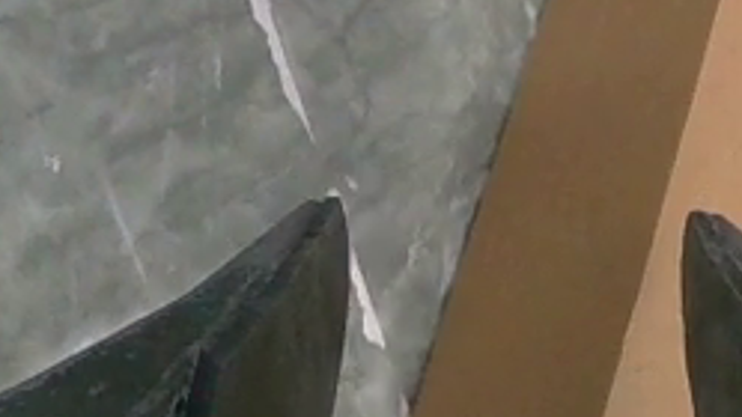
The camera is 0.196 meters above the floor.
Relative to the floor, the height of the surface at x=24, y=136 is 0.000 meters.
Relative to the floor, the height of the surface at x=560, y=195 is 0.025 meters.
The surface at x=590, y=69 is 0.024 meters above the floor.
